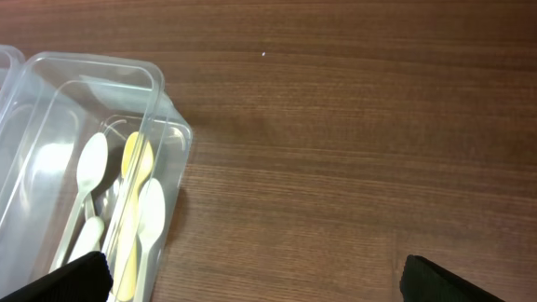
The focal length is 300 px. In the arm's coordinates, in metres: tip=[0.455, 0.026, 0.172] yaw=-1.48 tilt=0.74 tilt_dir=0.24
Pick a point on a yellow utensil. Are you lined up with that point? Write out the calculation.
Yellow utensil: at (126, 259)
Spot straight below the gripper: (283, 256)
Offset right in the picture ~ -0.145 m
Offset up in the picture ~ -0.004 m
Picture right, in the arm's axes = (cos(yaw), sin(yaw)) = (cos(-1.48), sin(-1.48)) = (0.091, -0.996)
Picture up, in the arm's axes = (-sin(yaw), cos(yaw)) = (0.996, 0.091)
Move = offset right * picture right + offset up * picture up = -0.145 * (0.091, -0.996) + (-0.004) * (0.996, 0.091) = (-0.017, 0.144) m
Goal = tip + move = (0.455, 0.026) + (-0.017, 0.144) = (0.438, 0.170) m
Length of the move = sqrt((-0.017)**2 + 0.144**2) = 0.145 m
Lined up (within 0.02 m)? 0.145 >= 0.02, so no
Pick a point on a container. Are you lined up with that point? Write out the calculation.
Container: at (66, 96)
Spot straight below the gripper: (283, 256)
Offset right in the picture ~ -0.205 m
Offset up in the picture ~ 0.146 m
Picture right, in the arm's axes = (cos(yaw), sin(yaw)) = (cos(-1.48), sin(-1.48)) = (0.091, -0.996)
Picture up, in the arm's axes = (-sin(yaw), cos(yaw)) = (0.996, 0.091)
Move = offset right * picture right + offset up * picture up = -0.205 * (0.091, -0.996) + 0.146 * (0.996, 0.091) = (0.127, 0.217) m
Goal = tip + move = (0.455, 0.026) + (0.127, 0.217) = (0.582, 0.243) m
Length of the move = sqrt(0.127**2 + 0.217**2) = 0.251 m
Lined up (within 0.02 m)? 0.251 >= 0.02, so no
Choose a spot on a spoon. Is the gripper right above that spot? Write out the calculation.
Spoon: at (95, 152)
Spot straight below the gripper: (283, 256)
Offset right in the picture ~ -0.186 m
Offset up in the picture ~ 0.098 m
Picture right, in the arm's axes = (cos(yaw), sin(yaw)) = (cos(-1.48), sin(-1.48)) = (0.091, -0.996)
Picture up, in the arm's axes = (-sin(yaw), cos(yaw)) = (0.996, 0.091)
Move = offset right * picture right + offset up * picture up = -0.186 * (0.091, -0.996) + 0.098 * (0.996, 0.091) = (0.081, 0.194) m
Goal = tip + move = (0.455, 0.026) + (0.081, 0.194) = (0.536, 0.220) m
Length of the move = sqrt(0.081**2 + 0.194**2) = 0.210 m
Lined up (within 0.02 m)? 0.210 >= 0.02, so no
